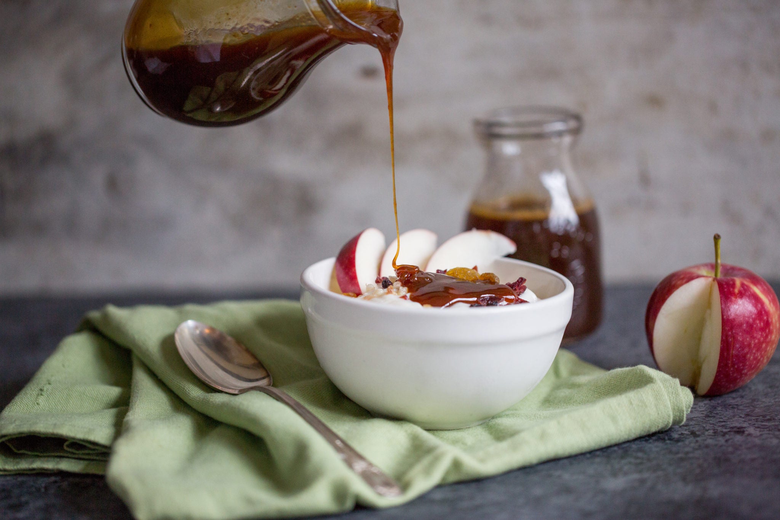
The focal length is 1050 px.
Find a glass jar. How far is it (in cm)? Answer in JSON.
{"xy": [541, 200], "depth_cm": 65.8}
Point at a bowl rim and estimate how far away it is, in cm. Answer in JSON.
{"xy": [436, 310], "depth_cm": 47.0}
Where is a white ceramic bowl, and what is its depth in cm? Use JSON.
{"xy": [437, 347], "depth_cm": 47.4}
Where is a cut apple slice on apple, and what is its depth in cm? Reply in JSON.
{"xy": [690, 334], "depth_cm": 56.6}
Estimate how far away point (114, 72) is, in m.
0.815
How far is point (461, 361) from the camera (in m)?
0.477
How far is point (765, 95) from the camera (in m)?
0.821
